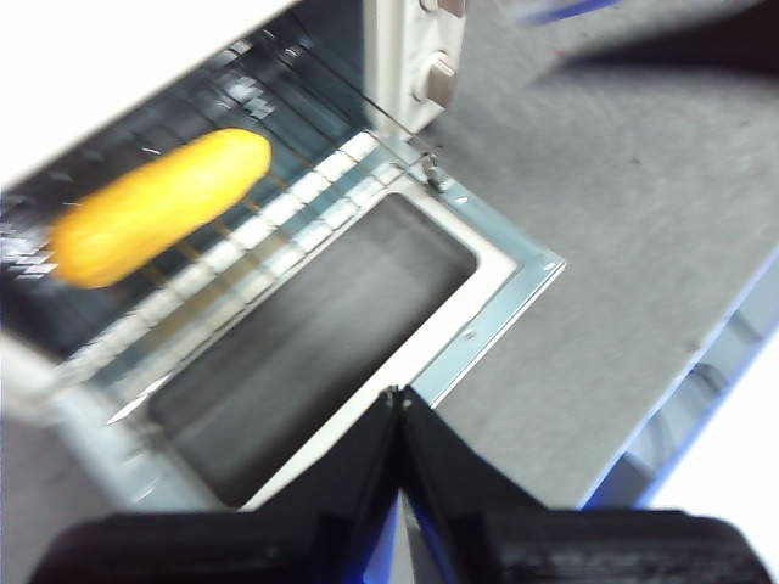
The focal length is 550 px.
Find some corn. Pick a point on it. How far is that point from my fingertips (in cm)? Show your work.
Where the fingertips would meet: pixel (403, 425), depth ~ 12.3 cm
Corn: pixel (134, 218), depth ~ 28.7 cm
Forward = object depth - fingertip depth = 28.7 - 12.3 = 16.4 cm
Right of the fingertips ~ -13.7 cm
Down from the fingertips ~ -6.8 cm
Distance = sqrt(forward**2 + right**2 + down**2) = sqrt(16.4**2 + (-13.7)**2 + (-6.8)**2) = 22.4 cm
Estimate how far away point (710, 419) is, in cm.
38.1
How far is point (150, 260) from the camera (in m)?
0.34
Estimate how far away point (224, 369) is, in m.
0.39
